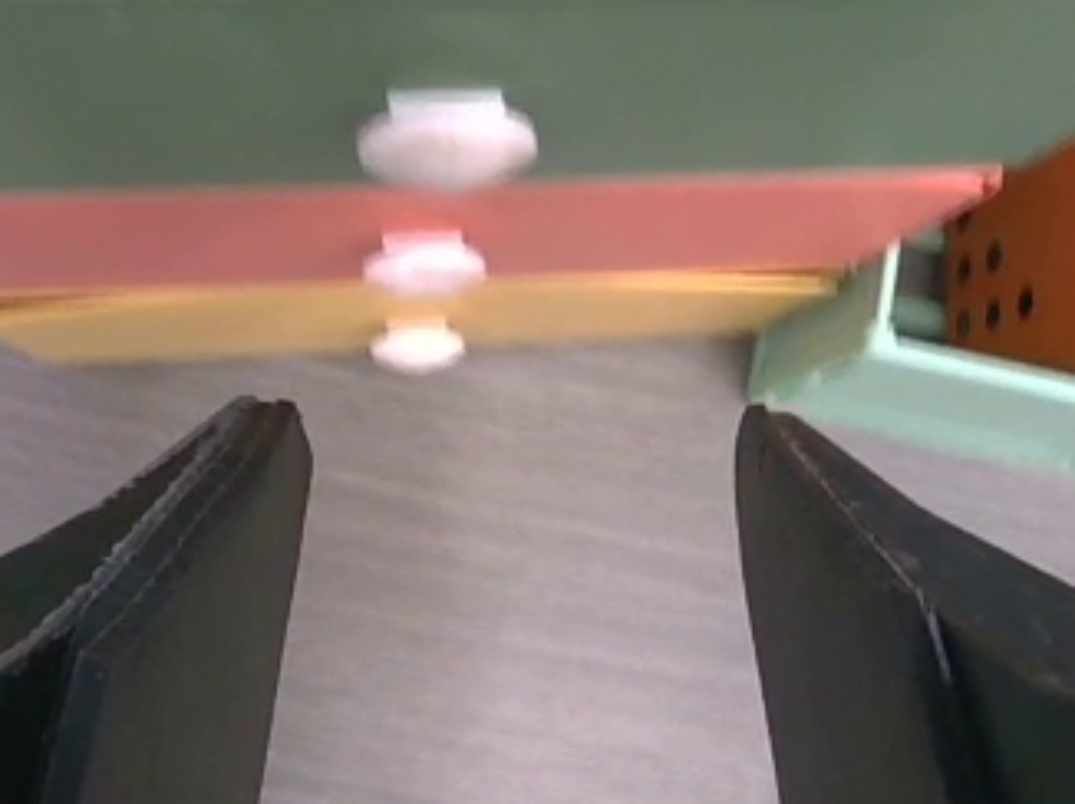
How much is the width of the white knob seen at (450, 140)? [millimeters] Around 21 millimeters
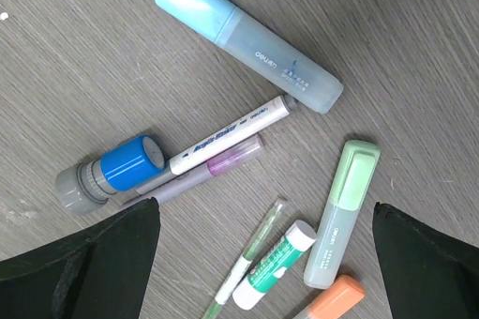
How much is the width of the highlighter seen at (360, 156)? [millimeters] Around 22 millimeters
